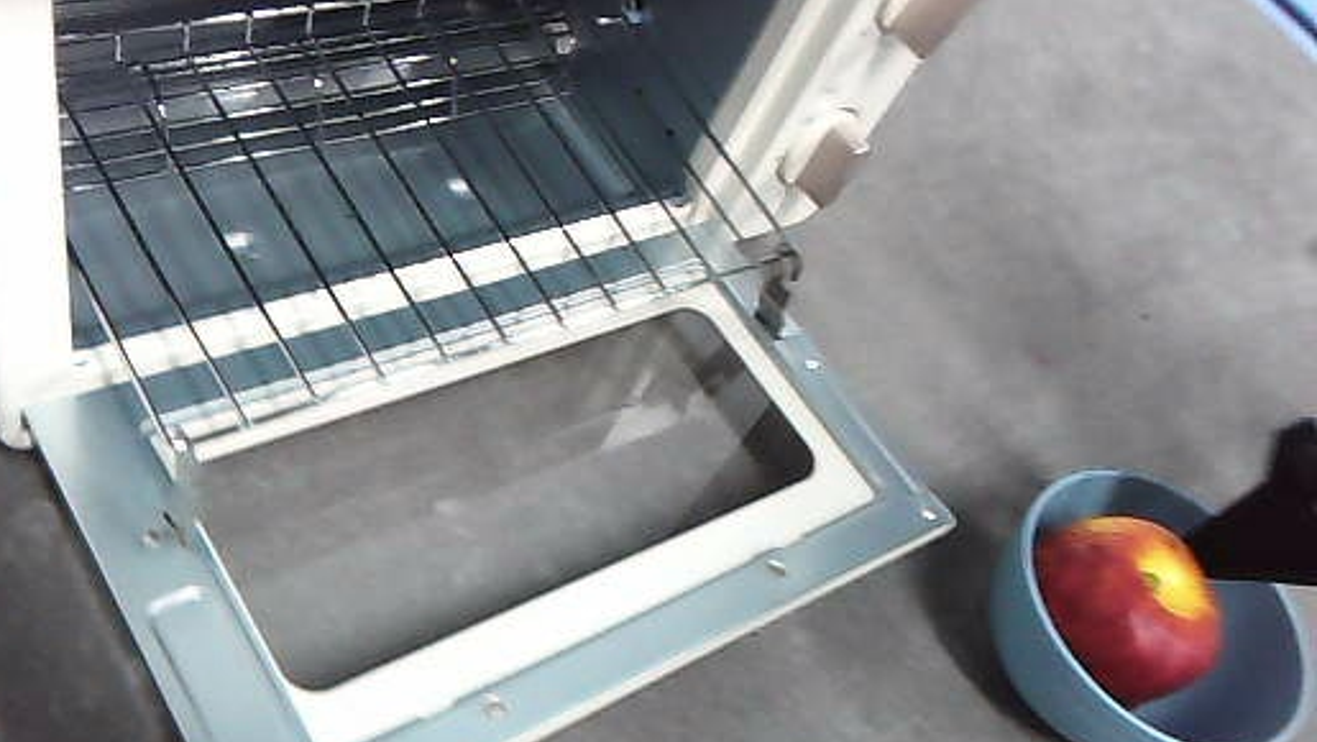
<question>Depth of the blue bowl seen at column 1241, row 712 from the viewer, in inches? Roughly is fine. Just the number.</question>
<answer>17</answer>
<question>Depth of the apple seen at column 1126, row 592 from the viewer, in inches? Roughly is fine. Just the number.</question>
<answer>17</answer>
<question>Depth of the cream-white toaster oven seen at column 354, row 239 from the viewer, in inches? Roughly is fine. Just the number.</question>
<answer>19</answer>
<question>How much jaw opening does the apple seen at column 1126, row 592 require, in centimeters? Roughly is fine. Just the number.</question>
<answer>6</answer>
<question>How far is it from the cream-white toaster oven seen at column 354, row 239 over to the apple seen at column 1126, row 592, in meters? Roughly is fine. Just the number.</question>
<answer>0.32</answer>
